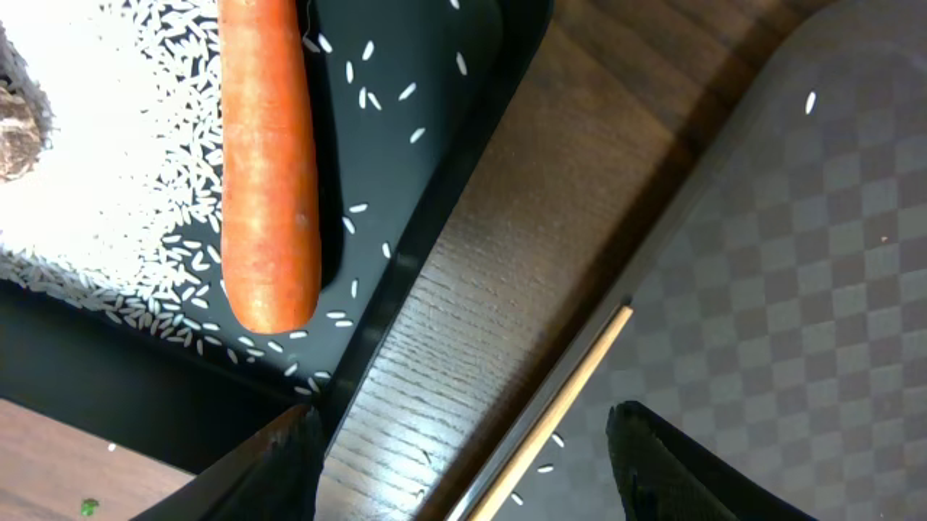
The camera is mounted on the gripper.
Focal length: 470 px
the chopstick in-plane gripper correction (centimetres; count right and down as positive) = [+2.7, +7.7]
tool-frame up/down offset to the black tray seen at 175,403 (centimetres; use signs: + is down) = +4.4
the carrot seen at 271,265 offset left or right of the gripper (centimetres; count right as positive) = -5.9
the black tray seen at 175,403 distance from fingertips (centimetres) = 12.3
